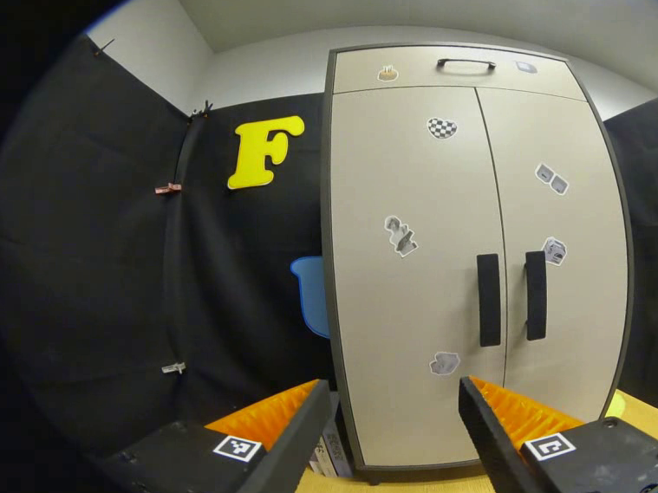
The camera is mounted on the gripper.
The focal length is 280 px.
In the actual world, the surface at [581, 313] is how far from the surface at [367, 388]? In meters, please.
0.397 meters.
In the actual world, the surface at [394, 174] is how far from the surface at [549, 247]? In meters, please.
0.283 meters.
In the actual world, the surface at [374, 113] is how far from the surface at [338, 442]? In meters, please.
0.793 meters.
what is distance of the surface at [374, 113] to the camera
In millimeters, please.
441 millimeters.
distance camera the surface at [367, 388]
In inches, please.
16.1 inches.
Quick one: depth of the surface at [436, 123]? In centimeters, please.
41.2 centimeters.
